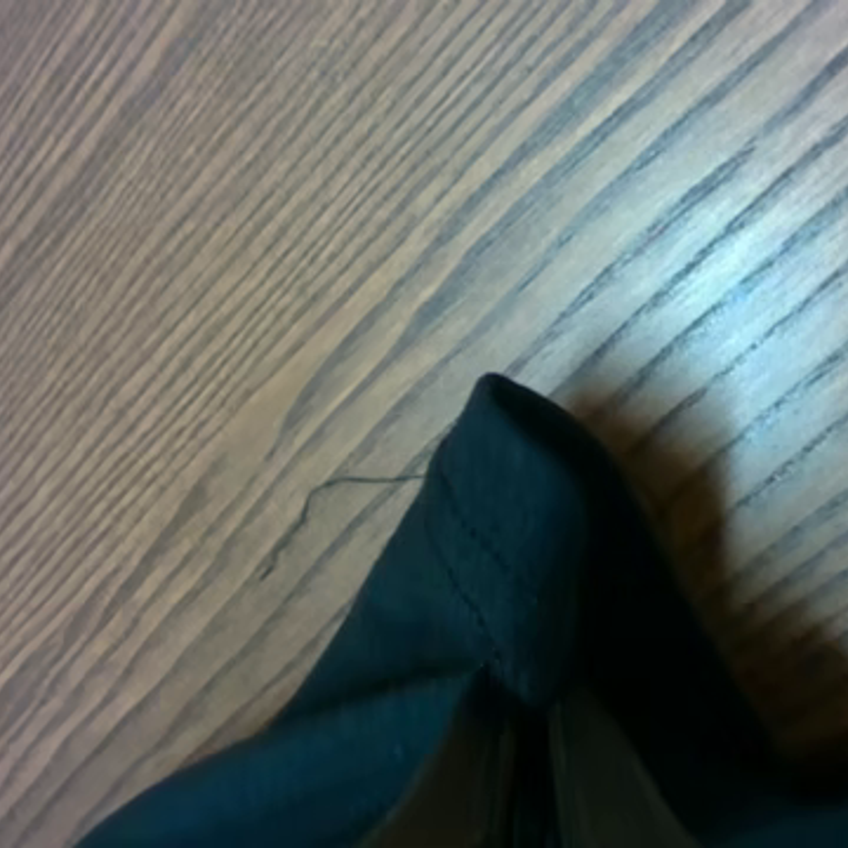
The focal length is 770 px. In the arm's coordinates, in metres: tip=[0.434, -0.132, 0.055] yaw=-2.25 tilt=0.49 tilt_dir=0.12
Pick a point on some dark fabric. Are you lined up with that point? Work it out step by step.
Dark fabric: at (519, 601)
Going straight down, the gripper lands at: (638, 576)
Gap right in the image ≈ -0.022 m
Gap up in the image ≈ -0.006 m
Image right, in the arm's axes = (cos(yaw), sin(yaw)) = (cos(-2.25), sin(-2.25)) = (-0.628, -0.778)
Image up, in the arm's axes = (-sin(yaw), cos(yaw)) = (0.778, -0.628)
Move = gap right · image right + gap up · image up = -0.022 · (-0.628, -0.778) + (-0.006) · (0.778, -0.628) = (0.009, 0.021) m
Target = tip + move = (0.434, -0.132) + (0.009, 0.021) = (0.443, -0.111) m
Distance to move = √(0.009² + 0.021²) = 0.023 m
Lined up (within 0.02 m)? 0.023 ≥ 0.02, so no
